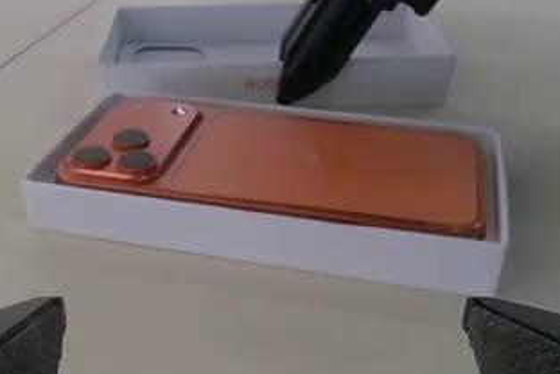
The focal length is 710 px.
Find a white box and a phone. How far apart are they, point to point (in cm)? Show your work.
White box: pixel (437, 263), depth: about 23.6 cm
Phone: pixel (349, 173), depth: about 26.7 cm
Offset in the image plane: about 4.1 cm
Depth offset = 26.7 - 23.6 = 3.1 cm
Distance = sqrt(offset in the image plane^2 + depth offset^2) = sqrt(4.1^2 + 3.1^2) = 5.1 cm
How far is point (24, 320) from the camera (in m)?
0.089
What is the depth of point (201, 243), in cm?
25.9
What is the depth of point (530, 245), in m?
0.257
